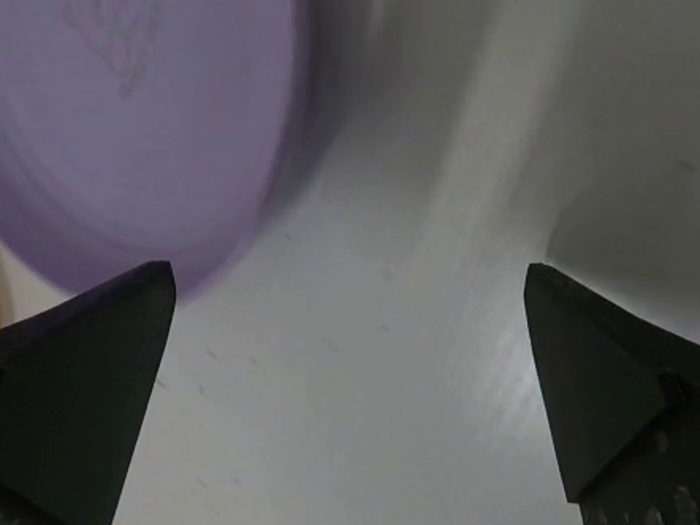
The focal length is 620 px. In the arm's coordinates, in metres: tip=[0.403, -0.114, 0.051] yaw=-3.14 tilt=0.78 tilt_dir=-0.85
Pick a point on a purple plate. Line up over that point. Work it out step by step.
Purple plate: at (87, 30)
Going straight down, the gripper lands at: (411, 239)
Error right in the picture ≈ -0.131 m
Error up in the picture ≈ 0.054 m
Picture right, in the arm's axes = (cos(yaw), sin(yaw)) = (cos(-3.14), sin(-3.14)) = (-1.000, -0.002)
Picture up, in the arm's axes = (-sin(yaw), cos(yaw)) = (0.002, -1.000)
Move = error right × picture right + error up × picture up = -0.131 × (-1.000, -0.002) + 0.054 × (0.002, -1.000) = (0.131, -0.054) m
New position = tip + move = (0.403, -0.114) + (0.131, -0.054) = (0.534, -0.168) m
Length of the move = √(0.131² + (-0.054)²) = 0.142 m
Lined up before the move (within 0.02 m)? 0.142 ≥ 0.02, so no
